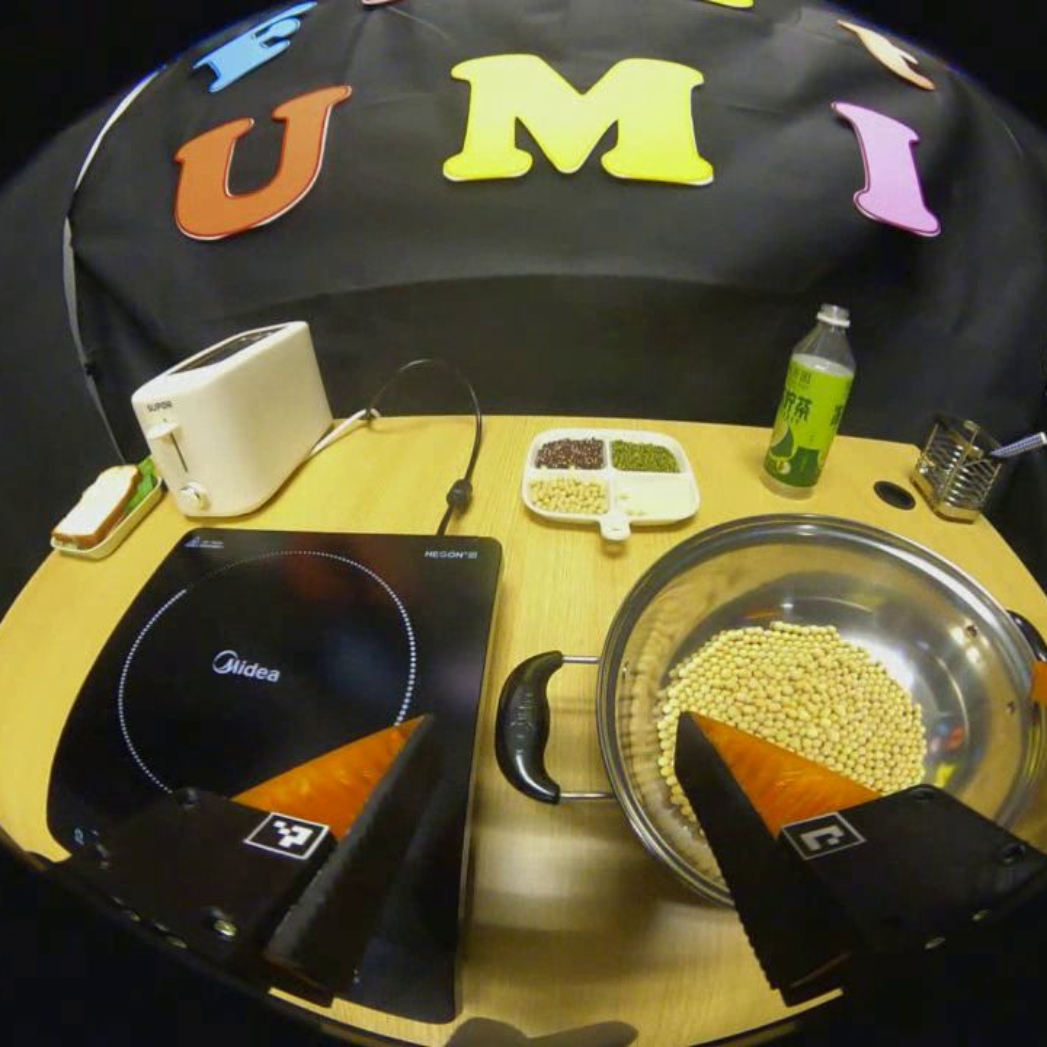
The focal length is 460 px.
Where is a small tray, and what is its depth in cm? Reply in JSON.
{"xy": [647, 496], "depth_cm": 38.8}
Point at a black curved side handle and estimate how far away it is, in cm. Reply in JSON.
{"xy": [524, 688], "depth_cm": 18.4}
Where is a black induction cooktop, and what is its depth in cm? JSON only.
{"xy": [298, 637], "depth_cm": 21.3}
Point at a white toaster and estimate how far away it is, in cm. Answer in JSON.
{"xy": [233, 412], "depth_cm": 30.9}
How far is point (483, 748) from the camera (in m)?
0.211
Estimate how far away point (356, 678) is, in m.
0.198
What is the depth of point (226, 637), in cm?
20.4
